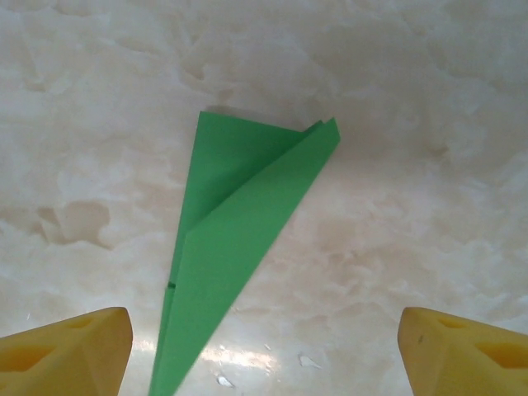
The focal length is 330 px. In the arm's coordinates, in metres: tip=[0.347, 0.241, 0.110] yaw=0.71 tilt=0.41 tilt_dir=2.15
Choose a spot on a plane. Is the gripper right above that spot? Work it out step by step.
Plane: at (235, 239)
Where the gripper would land: (255, 257)
Gap right in the image ≈ -0.011 m
Gap up in the image ≈ 0.012 m
Image right, in the arm's axes = (cos(yaw), sin(yaw)) = (cos(0.71), sin(0.71)) = (0.758, 0.652)
Image up, in the arm's axes = (-sin(yaw), cos(yaw)) = (-0.652, 0.758)
Move = gap right × image right + gap up × image up = -0.011 × (0.758, 0.652) + 0.012 × (-0.652, 0.758) = (-0.016, 0.002) m
Goal = tip + move = (0.347, 0.241) + (-0.016, 0.002) = (0.331, 0.243) m
Distance to move = √((-0.016)² + 0.002²) = 0.016 m
Lined up (within 0.02 m)? 0.016 < 0.02, so yes
